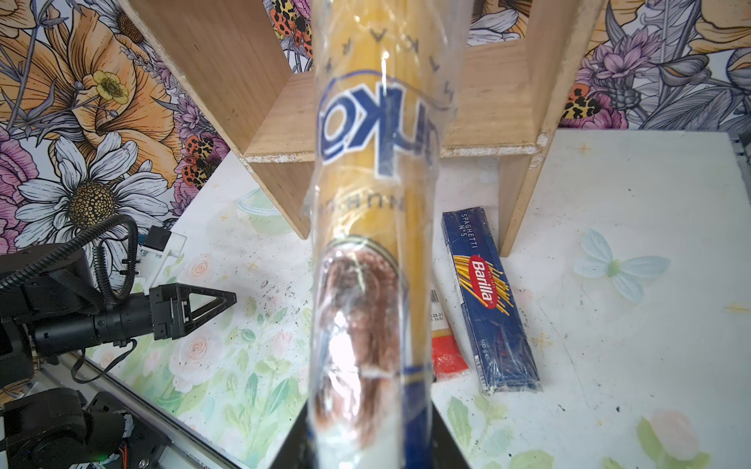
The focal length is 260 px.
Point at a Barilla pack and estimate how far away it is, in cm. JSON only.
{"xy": [504, 362], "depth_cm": 32.9}
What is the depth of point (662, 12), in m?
0.386
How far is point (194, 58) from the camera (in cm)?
30.6
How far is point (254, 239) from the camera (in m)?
0.599
